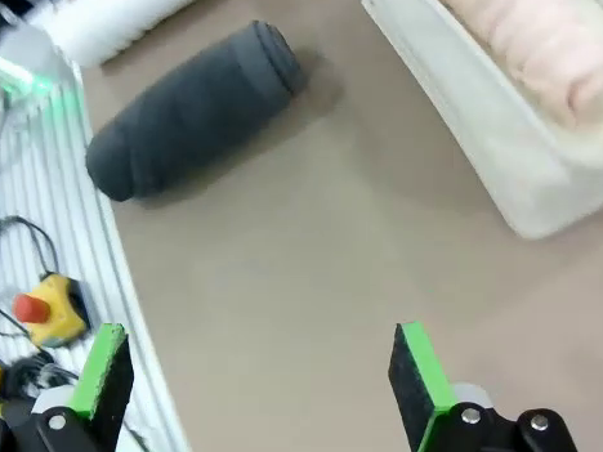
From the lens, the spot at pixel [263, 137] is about 40.8 centimeters away.
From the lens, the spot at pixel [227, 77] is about 34.7 centimeters away.
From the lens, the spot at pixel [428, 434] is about 10.3 centimeters away.
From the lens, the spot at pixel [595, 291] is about 29.8 centimeters away.
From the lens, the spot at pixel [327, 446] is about 33.3 centimeters away.
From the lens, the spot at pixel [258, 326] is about 37.1 centimeters away.
